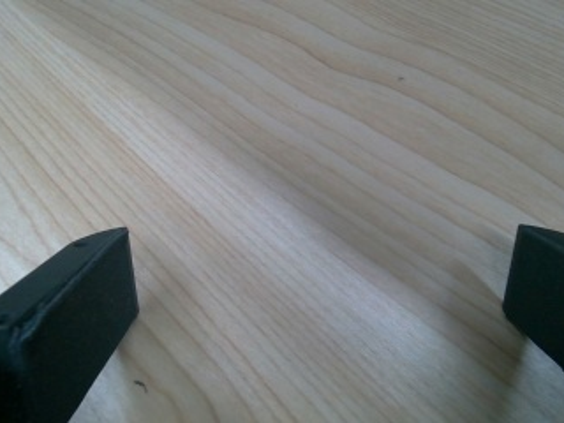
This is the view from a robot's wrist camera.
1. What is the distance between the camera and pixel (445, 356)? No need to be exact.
7cm
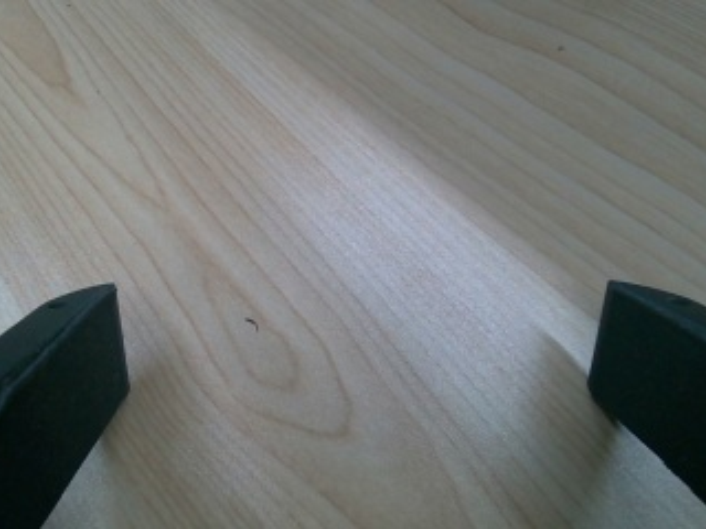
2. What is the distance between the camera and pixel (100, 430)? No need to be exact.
6cm
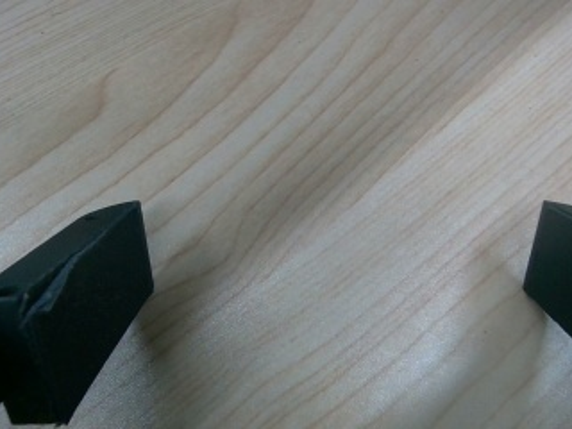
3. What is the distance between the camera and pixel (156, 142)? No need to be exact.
15cm
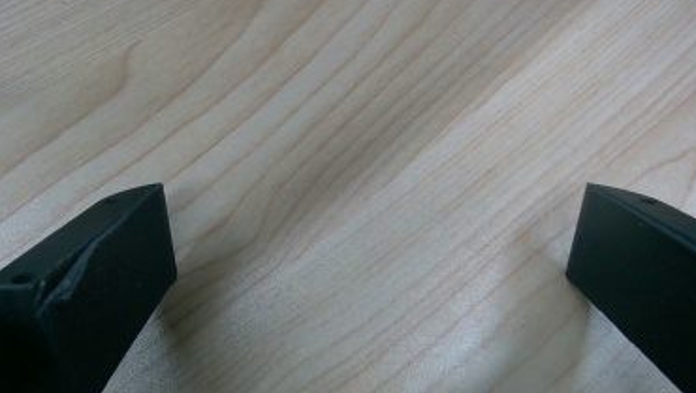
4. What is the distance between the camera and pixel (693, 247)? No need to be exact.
7cm
